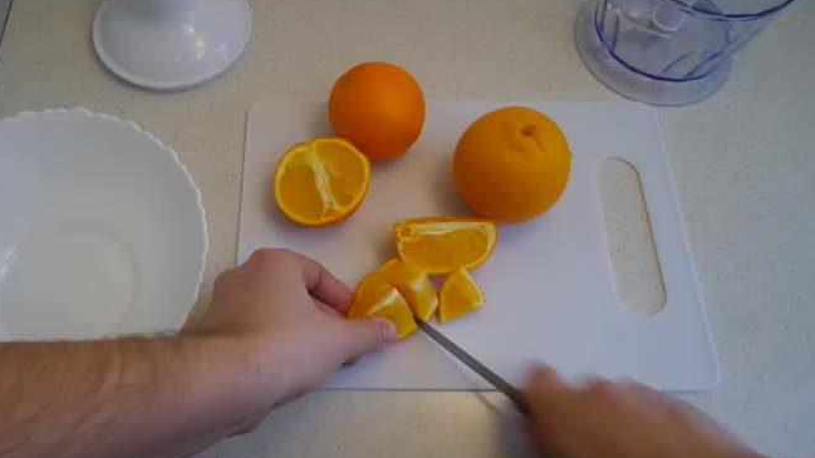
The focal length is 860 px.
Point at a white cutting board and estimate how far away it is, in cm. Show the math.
Pixel: (524, 262)
Edges: (245, 180), (705, 315)
Size in pixels = sqrt((705 - 245)^2 + (315 - 180)^2) = 479 px
Actual size: about 36.2 cm
Distance from the camera = focal length * actual size / size in pixels = 860 * 36.2 / 479 = 65.0 cm
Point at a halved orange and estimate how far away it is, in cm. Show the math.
Pixel: (320, 181)
Edges: (275, 201), (368, 161)
Size in pixels = sqrt((368 - 275)^2 + (201 - 161)^2) = 101 px
Actual size: about 7.6 cm
Distance from the camera = focal length * actual size / size in pixels = 860 * 7.6 / 101 = 64.7 cm
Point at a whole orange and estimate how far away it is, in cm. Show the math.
Pixel: (511, 165)
Edges: (458, 195), (563, 134)
Size in pixels = sqrt((563 - 458)^2 + (195 - 134)^2) = 121 px
Actual size: about 8.5 cm
Distance from the camera = focal length * actual size / size in pixels = 860 * 8.5 / 121 = 60.4 cm
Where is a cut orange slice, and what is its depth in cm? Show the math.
Pixel: (445, 242)
Edges: (397, 244), (496, 240)
Size in pixels = sqrt((496 - 397)^2 + (244 - 240)^2) = 99 px
Actual size: about 7.3 cm
Distance from the camera = focal length * actual size / size in pixels = 860 * 7.3 / 99 = 63.4 cm
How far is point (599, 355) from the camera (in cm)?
61.1
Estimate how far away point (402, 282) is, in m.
0.600
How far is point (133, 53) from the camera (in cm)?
71.4
